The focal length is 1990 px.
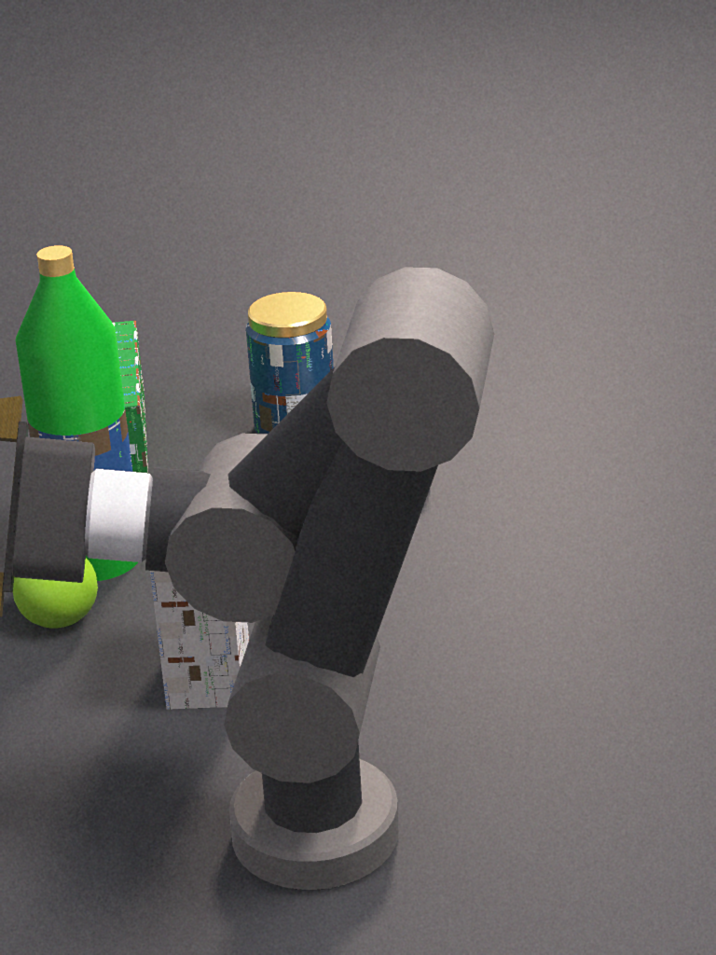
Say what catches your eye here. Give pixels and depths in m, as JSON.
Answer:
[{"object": "jar", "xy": [285, 353], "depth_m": 1.979}]

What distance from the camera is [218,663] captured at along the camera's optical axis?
5.375 feet

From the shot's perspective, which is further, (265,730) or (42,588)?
(42,588)

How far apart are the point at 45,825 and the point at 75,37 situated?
6.487 feet

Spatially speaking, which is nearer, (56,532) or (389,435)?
(389,435)

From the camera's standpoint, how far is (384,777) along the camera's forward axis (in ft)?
4.98

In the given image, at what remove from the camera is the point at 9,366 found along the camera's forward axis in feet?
7.31

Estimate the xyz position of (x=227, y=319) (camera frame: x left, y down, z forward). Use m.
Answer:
(0.152, -0.183, 2.304)

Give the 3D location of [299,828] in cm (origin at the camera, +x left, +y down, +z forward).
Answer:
(4.3, 25.8, 146.6)

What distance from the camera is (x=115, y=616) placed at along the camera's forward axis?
178.6cm

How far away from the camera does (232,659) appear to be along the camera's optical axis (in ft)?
5.37

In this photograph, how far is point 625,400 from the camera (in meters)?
2.09

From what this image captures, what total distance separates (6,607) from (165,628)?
24.8 centimetres

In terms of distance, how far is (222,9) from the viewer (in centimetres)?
333.5

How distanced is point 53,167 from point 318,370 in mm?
897

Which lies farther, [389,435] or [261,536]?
[261,536]

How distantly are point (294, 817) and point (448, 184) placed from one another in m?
1.34

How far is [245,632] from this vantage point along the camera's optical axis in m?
1.71
